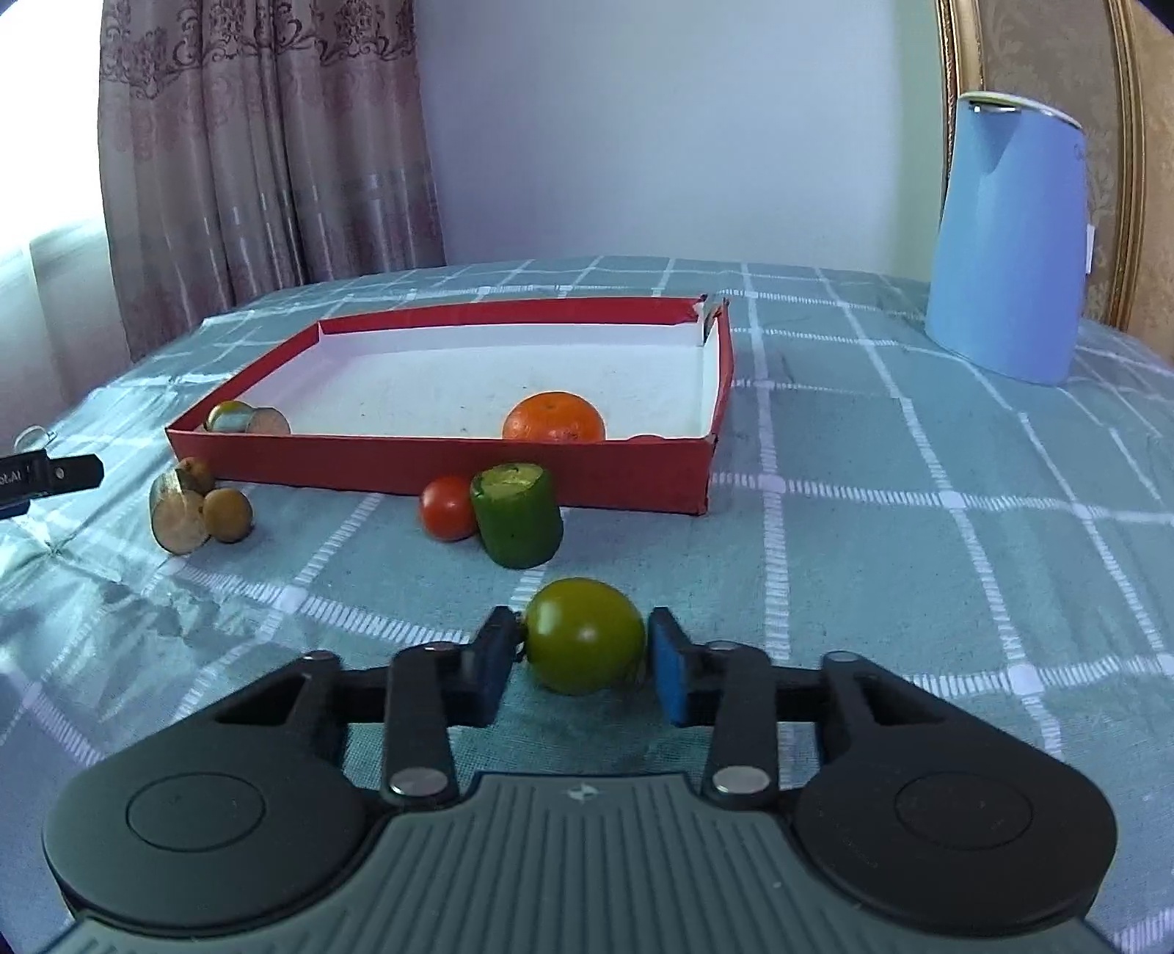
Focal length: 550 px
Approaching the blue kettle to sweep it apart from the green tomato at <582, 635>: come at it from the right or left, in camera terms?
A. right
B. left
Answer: B
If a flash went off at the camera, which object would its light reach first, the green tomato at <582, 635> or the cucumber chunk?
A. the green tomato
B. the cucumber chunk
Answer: A
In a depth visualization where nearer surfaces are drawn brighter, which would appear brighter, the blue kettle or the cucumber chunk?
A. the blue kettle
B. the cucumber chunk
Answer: B
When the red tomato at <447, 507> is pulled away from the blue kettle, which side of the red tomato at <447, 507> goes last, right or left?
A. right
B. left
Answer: A
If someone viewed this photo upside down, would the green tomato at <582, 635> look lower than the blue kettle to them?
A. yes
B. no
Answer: B
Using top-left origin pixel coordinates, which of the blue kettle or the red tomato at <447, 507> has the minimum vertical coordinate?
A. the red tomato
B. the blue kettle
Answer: B
